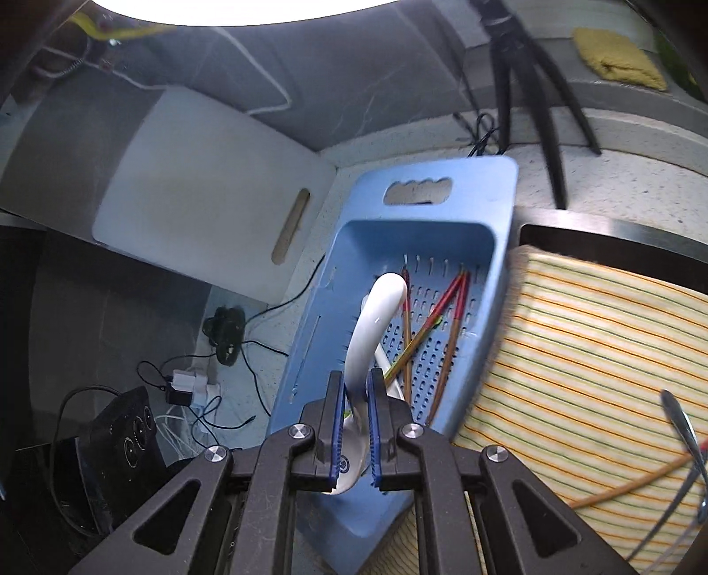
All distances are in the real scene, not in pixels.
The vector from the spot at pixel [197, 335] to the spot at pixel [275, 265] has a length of 35.9 cm.
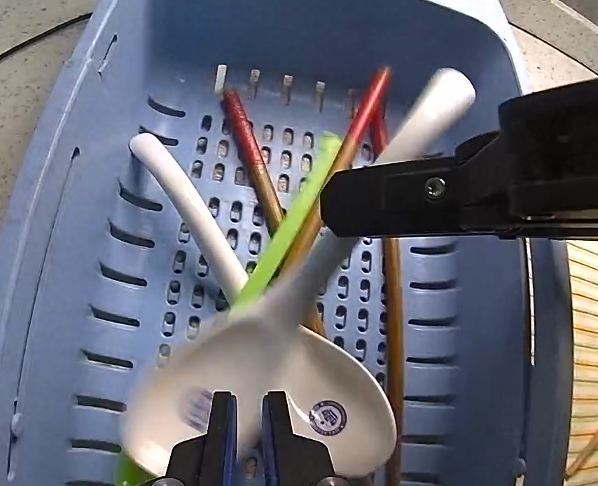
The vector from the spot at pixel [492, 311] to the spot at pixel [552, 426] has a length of 5.7 cm.
